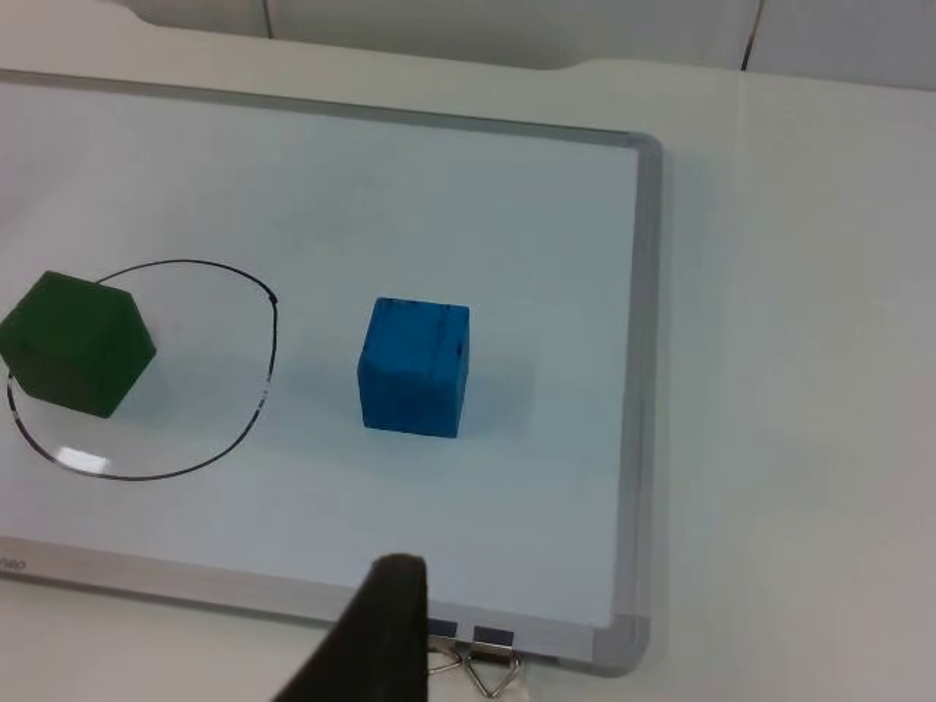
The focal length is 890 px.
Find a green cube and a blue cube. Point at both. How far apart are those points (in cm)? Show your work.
Green cube: pixel (76, 344), depth ≈ 44.3 cm
Blue cube: pixel (414, 357), depth ≈ 43.7 cm
Difference in the image plane ≈ 16.7 cm
Depth difference = 44.3 − 43.7 = 0.6 cm
Straight-line distance = √(difference in the image plane² + depth difference²) = √(16.7² + 0.6²) = 16.7 cm
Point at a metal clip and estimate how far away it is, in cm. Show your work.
Pixel: (492, 647)
Opposite edges: (465, 663), (519, 663)
Size in pixels = 519 − 465 = 54 px
Actual size ≈ 2.4 cm
Distance = focal length × actual size ÷ size in pixels = 890 × 2.4 ÷ 54 = 39.6 cm
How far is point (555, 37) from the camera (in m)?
0.729
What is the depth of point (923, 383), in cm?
50.2
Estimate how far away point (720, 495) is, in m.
0.454
